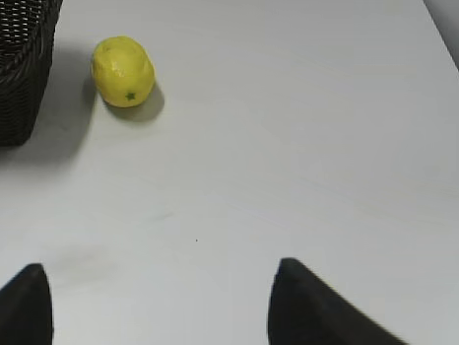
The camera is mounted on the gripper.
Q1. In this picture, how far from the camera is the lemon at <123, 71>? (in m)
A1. 0.476m.

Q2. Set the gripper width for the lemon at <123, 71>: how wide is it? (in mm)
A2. 62mm.

